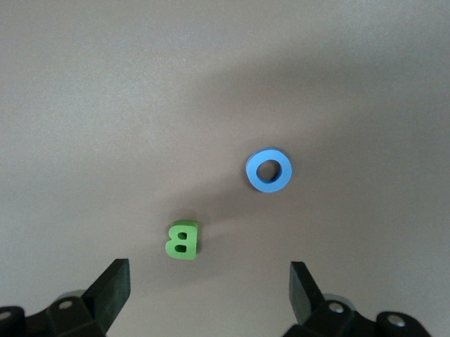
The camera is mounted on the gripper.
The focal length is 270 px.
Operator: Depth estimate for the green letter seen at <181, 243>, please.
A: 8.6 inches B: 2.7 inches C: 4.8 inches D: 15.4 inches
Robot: A: 8.6 inches
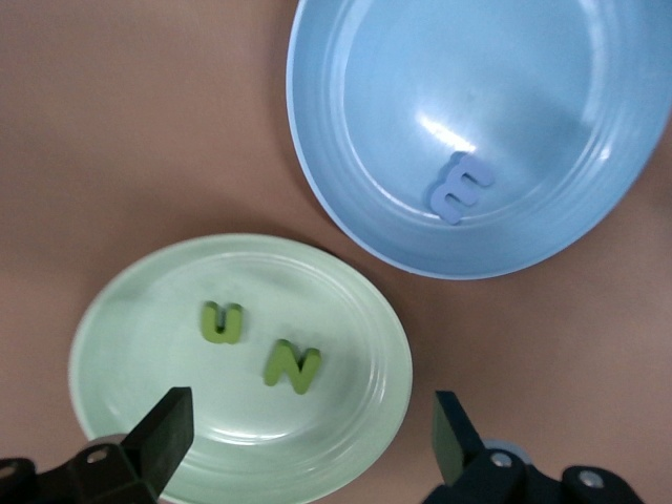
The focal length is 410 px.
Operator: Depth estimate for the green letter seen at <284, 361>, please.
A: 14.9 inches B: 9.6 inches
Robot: B: 9.6 inches
